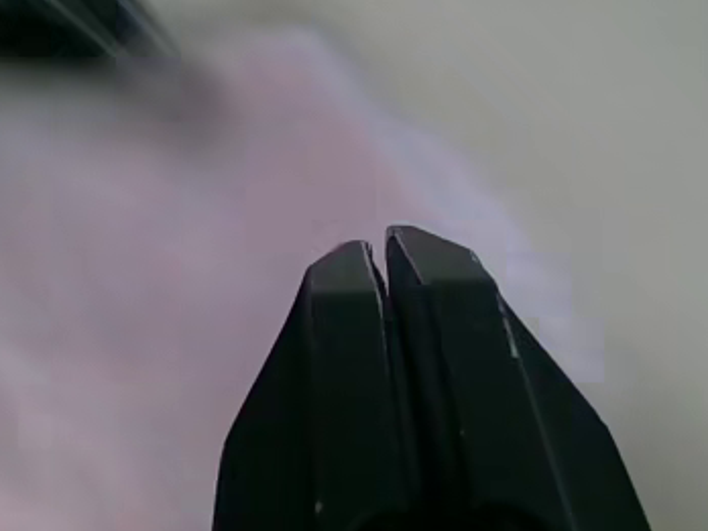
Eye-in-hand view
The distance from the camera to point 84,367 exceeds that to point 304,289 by 3.7 in.
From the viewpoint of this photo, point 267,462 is 2.5 in away.
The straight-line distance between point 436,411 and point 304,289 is 0.8 in.
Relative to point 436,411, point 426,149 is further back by 6.5 in.
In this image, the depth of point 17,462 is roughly 6.3 in.
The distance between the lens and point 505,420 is 2.5 in.
